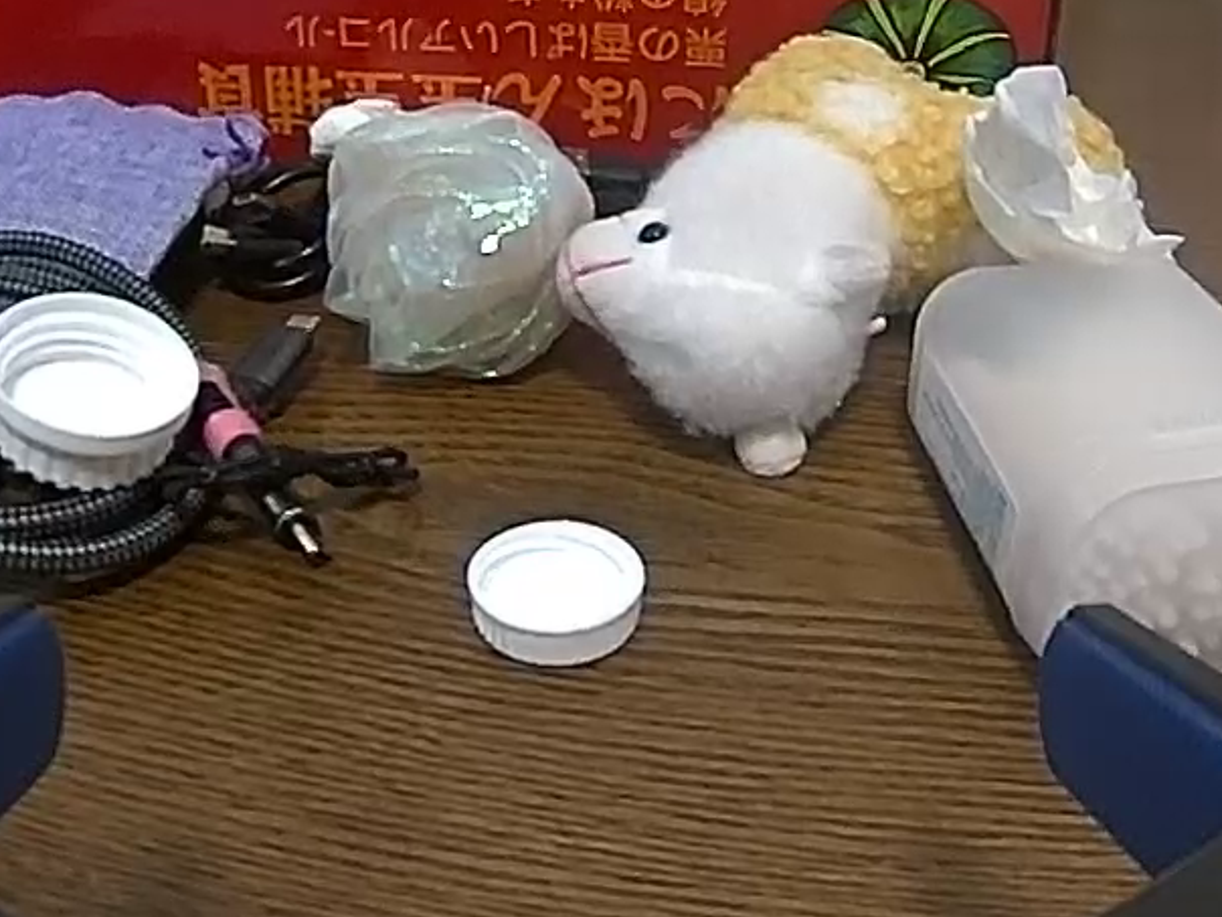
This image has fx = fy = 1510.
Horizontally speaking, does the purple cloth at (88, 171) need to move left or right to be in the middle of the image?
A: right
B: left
A
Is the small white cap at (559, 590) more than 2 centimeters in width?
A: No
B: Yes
B
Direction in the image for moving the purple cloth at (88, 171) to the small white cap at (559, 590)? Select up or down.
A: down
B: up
A
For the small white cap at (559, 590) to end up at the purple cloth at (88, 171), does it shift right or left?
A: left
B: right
A
